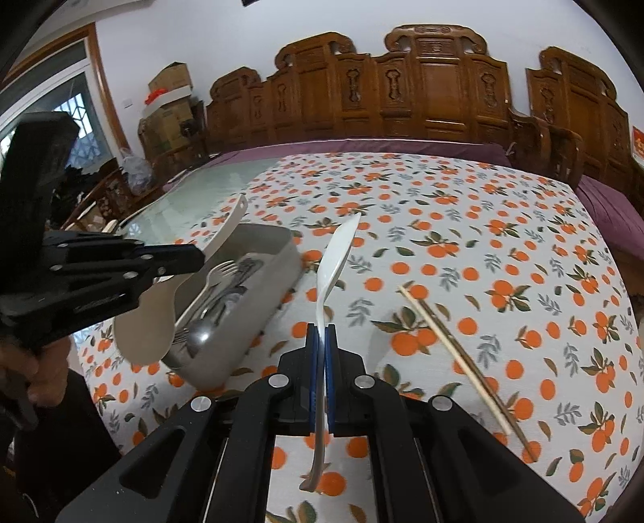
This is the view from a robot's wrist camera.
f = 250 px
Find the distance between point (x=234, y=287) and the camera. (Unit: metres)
0.318 metres
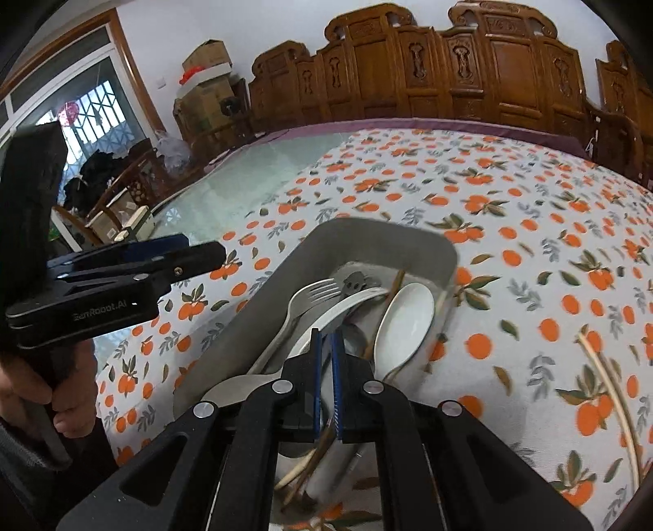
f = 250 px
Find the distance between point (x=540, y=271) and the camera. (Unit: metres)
0.171 metres
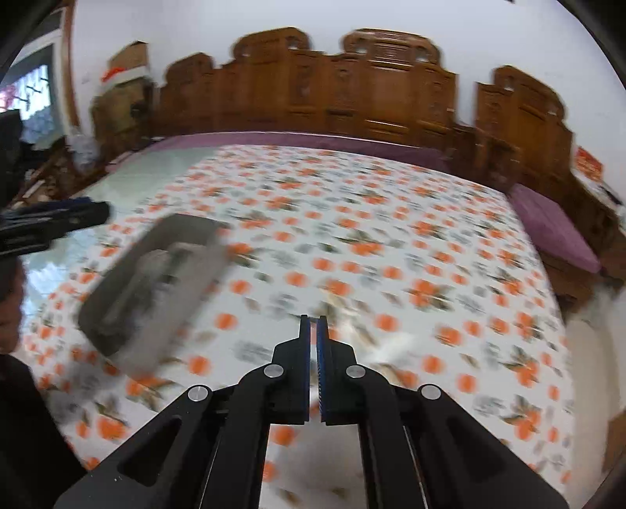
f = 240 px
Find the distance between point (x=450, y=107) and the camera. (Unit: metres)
0.860 metres
